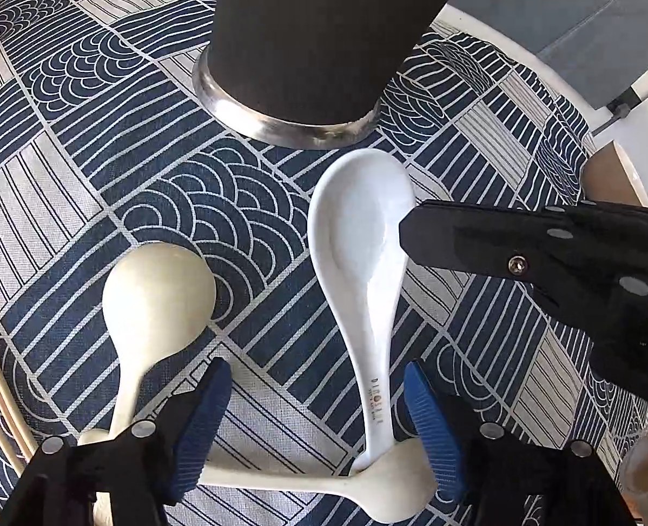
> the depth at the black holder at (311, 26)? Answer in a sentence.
From the look of it, the black holder at (311, 26) is 11 cm from the camera.
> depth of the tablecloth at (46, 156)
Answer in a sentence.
In camera coordinates, the tablecloth at (46, 156) has a depth of 12 cm.
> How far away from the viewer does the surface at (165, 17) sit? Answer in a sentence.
Looking through the camera, the surface at (165, 17) is about 17 cm away.
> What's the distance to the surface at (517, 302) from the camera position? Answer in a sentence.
The surface at (517, 302) has a depth from the camera of 19 cm.
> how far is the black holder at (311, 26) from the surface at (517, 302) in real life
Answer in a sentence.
The estimated distance from the black holder at (311, 26) to the surface at (517, 302) is 20 cm.
